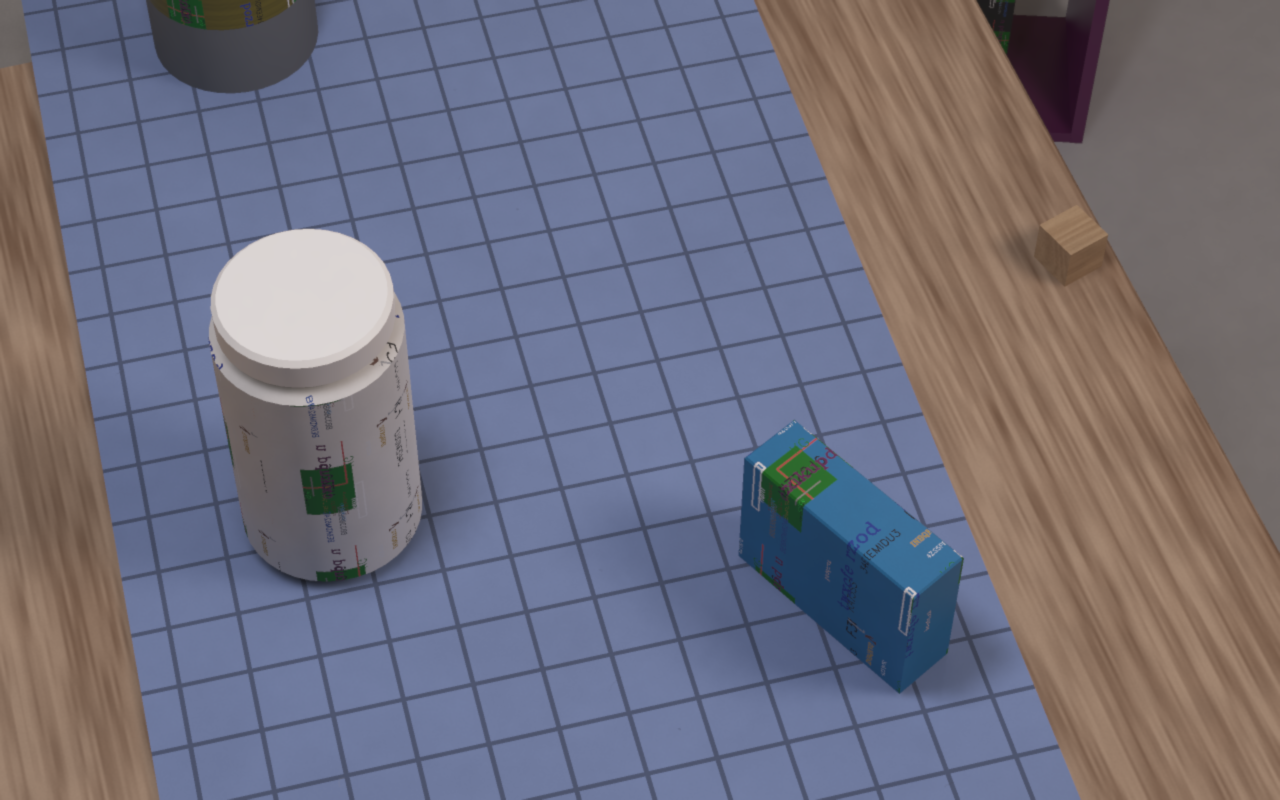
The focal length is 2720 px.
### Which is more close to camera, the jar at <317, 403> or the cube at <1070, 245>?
jar

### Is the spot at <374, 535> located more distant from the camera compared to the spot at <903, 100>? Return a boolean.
False

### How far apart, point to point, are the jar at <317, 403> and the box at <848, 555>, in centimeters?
20.5

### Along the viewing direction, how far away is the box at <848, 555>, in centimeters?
101.4

